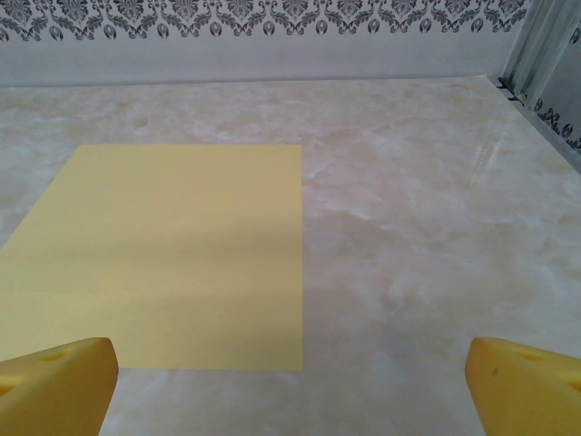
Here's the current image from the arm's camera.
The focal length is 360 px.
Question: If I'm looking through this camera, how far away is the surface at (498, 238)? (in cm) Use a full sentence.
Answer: Along the camera's viewing axis, the surface at (498, 238) is 23.5 centimetres out.

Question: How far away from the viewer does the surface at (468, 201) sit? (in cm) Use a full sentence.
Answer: The estimated depth of the surface at (468, 201) from the camera is 26.0 centimetres.

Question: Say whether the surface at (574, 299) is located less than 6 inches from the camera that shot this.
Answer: no

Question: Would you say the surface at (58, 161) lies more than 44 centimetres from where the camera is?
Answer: no

